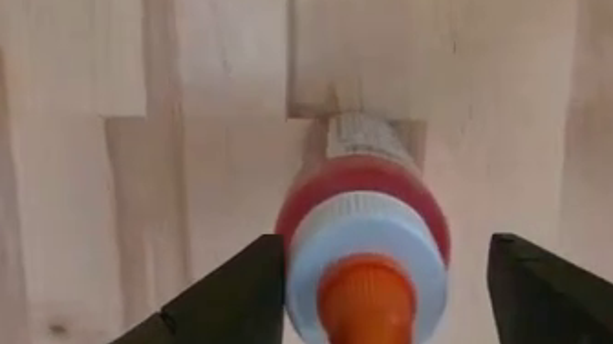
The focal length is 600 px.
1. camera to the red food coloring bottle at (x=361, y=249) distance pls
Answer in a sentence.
From where the picture was taken, the red food coloring bottle at (x=361, y=249) is about 9.7 cm away.
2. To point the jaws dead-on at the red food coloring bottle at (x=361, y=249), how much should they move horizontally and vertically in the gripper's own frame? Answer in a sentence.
Lining the jaws up with the red food coloring bottle at (x=361, y=249) requires a translation of 0.7 cm left and 0.9 cm up.
